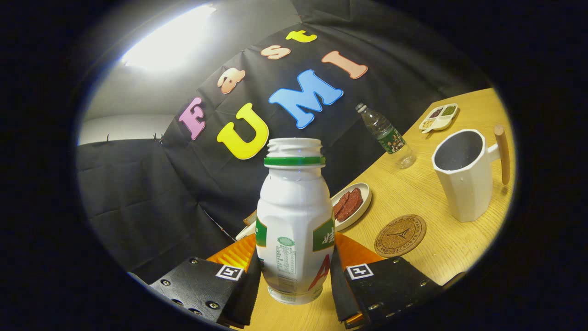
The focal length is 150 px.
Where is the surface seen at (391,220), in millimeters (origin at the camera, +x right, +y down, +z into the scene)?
(141, 86, 185)

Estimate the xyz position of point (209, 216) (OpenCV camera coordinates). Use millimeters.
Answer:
(-577, 336, 822)

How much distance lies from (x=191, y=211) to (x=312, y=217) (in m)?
0.97

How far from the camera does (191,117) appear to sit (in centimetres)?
87.7

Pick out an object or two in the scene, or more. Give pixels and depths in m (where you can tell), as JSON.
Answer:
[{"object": "white cup", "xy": [462, 174]}, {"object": "pale wooden worktop", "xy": [450, 248]}, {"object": "round cork coaster", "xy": [400, 235], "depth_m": 0.145}, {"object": "clear water bottle", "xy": [386, 134]}, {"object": "divided snack tray", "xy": [439, 116]}]

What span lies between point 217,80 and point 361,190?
123.9 centimetres

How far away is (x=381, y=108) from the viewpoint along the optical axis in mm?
656

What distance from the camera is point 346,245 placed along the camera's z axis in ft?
0.33

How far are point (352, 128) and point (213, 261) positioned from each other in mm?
784

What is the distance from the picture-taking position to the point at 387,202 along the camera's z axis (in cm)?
25.1

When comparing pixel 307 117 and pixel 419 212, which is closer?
pixel 419 212

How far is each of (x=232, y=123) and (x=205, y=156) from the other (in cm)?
30.8

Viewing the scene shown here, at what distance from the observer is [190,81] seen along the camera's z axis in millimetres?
876

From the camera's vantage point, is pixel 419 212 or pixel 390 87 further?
pixel 390 87

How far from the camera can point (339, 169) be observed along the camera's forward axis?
740mm

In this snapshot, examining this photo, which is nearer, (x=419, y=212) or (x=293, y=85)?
(x=419, y=212)

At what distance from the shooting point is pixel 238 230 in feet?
2.70

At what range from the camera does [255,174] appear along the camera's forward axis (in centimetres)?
81.5
